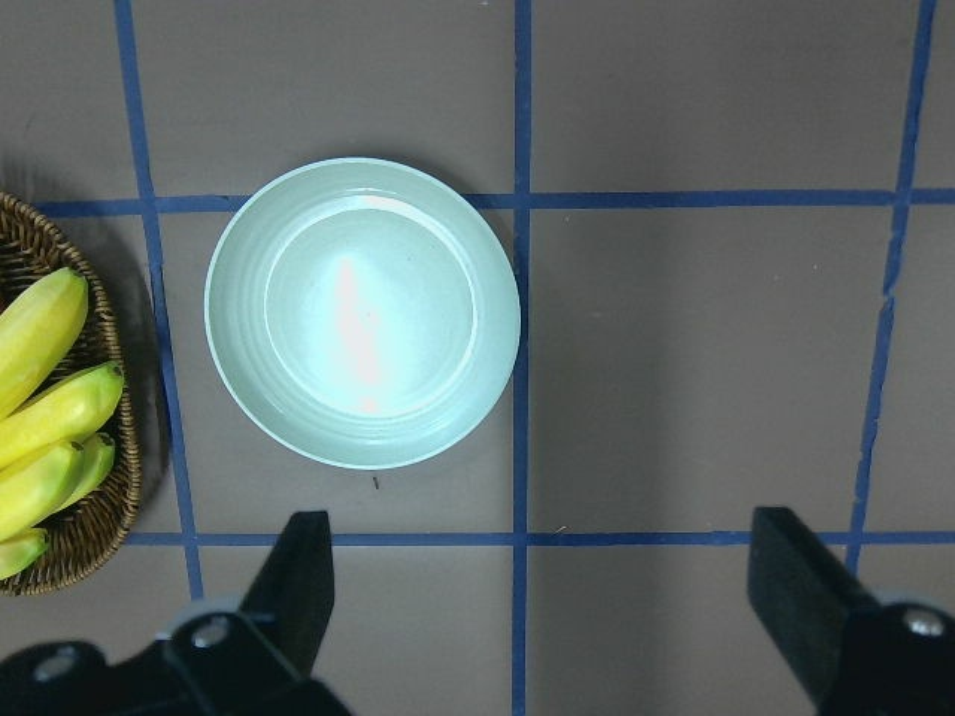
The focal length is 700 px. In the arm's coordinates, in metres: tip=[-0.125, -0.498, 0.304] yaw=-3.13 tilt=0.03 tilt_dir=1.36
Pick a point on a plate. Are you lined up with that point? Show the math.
Plate: at (363, 305)
Spot straight below the gripper: (520, 312)
Gap right in the image ≈ -0.101 m
Gap up in the image ≈ 0.003 m
Image right, in the arm's axes = (cos(yaw), sin(yaw)) = (cos(-3.13), sin(-3.13)) = (-1.000, -0.012)
Image up, in the arm's axes = (-sin(yaw), cos(yaw)) = (0.012, -1.000)
Move = gap right × image right + gap up × image up = -0.101 × (-1.000, -0.012) + 0.003 × (0.012, -1.000) = (0.101, -0.002) m
Target = tip + move = (-0.125, -0.498) + (0.101, -0.002) = (-0.024, -0.500) m
Length of the move = √(0.101² + (-0.002)²) = 0.101 m
Lined up (within 0.02 m)? 0.101 ≥ 0.02, so no
